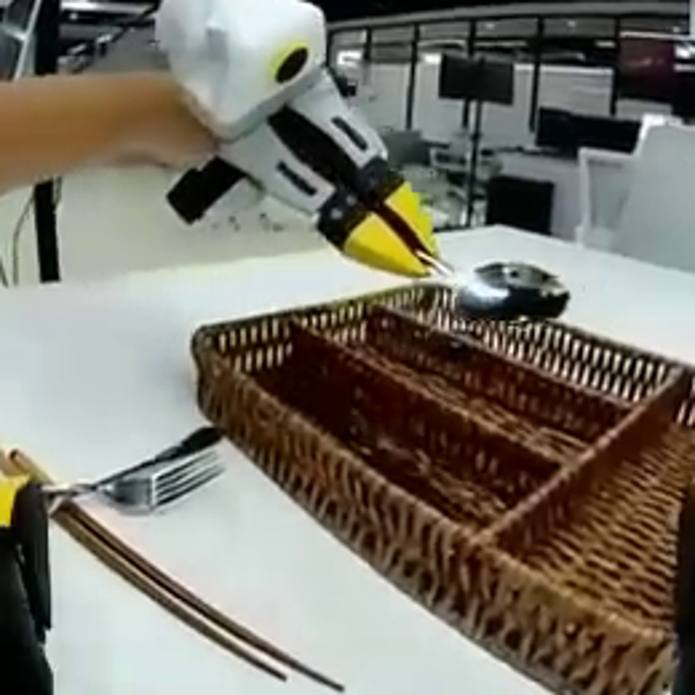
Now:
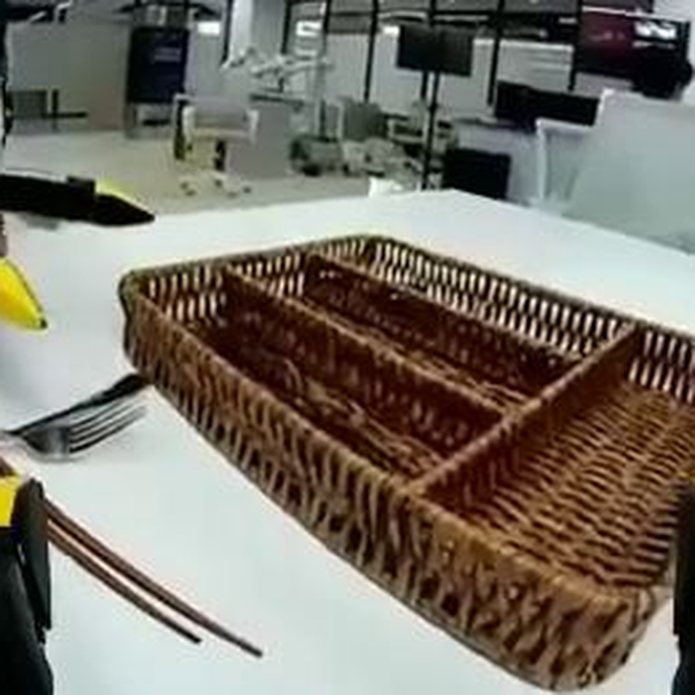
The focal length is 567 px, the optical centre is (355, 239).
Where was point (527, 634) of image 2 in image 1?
[582, 665]
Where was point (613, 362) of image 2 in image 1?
[662, 407]
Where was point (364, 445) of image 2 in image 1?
[432, 493]
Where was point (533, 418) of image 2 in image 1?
[589, 466]
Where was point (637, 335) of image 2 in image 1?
[685, 379]
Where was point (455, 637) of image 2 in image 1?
[517, 669]
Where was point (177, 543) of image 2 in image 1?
[262, 589]
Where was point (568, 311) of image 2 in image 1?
[619, 357]
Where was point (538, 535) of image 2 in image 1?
[592, 574]
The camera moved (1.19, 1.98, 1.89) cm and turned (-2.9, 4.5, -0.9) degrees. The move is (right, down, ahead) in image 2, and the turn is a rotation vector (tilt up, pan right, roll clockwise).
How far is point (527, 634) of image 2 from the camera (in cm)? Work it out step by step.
In image 1: (582, 665)
Lens distortion: too large to triangulate
Depth ≈ 14.4 cm
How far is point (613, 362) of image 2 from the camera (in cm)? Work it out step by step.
In image 1: (662, 407)
Lens distortion: too large to triangulate
Depth ≈ 32.2 cm
